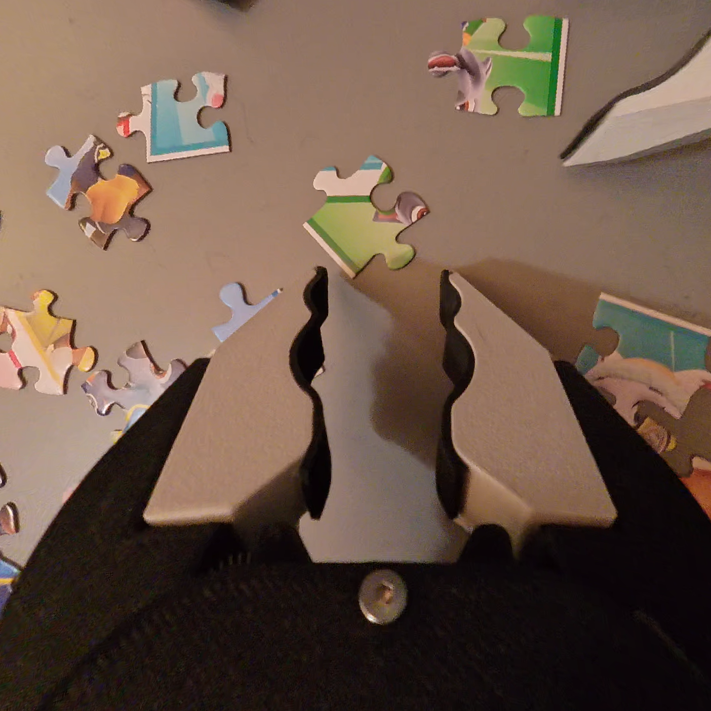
What's the camera-distance offset of pixel (x=68, y=312) beyond pixel (x=195, y=500)? 11.9 centimetres, approximately.
For this image, determine the depth of pixel (x=664, y=87). It's roughly 9.1 centimetres from the lens.
What is the true 3D distance from pixel (x=37, y=582) to pixel (x=664, y=87)? The distance is about 15.9 centimetres.
At what distance from the camera does pixel (x=611, y=205) appear? Maybe 13.4 centimetres.
What's the straight distance from pixel (x=195, y=500) over to pixel (x=611, y=205)? They're about 15.5 centimetres apart.
Let me check the distance from pixel (x=696, y=505) to pixel (x=177, y=536). I get 8.0 centimetres.
Tell me the distance from the viewpoint to pixel (x=177, y=536). 6.6 centimetres or so.
Camera distance of pixel (x=696, y=505)? Looks like 6.2 centimetres.
